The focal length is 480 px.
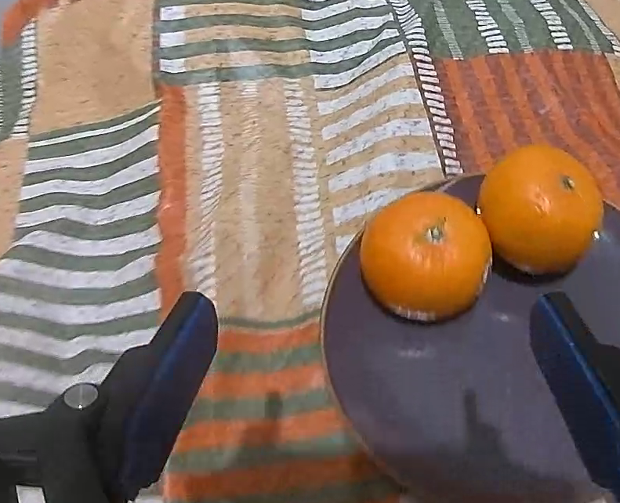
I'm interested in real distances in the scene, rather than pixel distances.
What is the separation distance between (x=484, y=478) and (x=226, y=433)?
0.115 meters

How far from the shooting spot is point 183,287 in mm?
262

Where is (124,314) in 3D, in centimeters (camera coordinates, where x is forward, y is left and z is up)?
(27.0, 11.0, -4.0)

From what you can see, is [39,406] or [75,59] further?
[75,59]

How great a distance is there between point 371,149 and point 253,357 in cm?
14.7

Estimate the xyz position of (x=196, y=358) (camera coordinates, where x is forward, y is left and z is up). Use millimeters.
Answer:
(108, 26, -25)

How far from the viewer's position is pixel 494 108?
314mm

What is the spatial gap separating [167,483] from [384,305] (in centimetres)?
14.3

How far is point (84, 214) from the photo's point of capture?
307 mm

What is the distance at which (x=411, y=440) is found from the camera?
0.199 meters

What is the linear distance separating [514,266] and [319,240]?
110 millimetres

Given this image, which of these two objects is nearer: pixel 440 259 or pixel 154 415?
pixel 154 415

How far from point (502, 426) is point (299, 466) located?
0.306ft

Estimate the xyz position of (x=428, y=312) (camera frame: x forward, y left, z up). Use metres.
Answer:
(0.221, -0.055, -0.029)

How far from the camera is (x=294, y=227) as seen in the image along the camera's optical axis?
0.284 metres

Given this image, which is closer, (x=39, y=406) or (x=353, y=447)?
(x=353, y=447)

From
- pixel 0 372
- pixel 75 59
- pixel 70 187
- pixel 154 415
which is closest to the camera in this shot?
pixel 154 415

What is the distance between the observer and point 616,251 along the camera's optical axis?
0.232 meters

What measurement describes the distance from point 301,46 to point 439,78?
0.365 feet

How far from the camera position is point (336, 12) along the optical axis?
1.187 ft

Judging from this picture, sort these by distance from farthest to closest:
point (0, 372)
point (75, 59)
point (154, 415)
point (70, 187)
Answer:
point (75, 59), point (70, 187), point (0, 372), point (154, 415)

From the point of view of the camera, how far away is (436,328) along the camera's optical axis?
0.234 m

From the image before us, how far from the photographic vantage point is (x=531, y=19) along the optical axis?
33.9cm
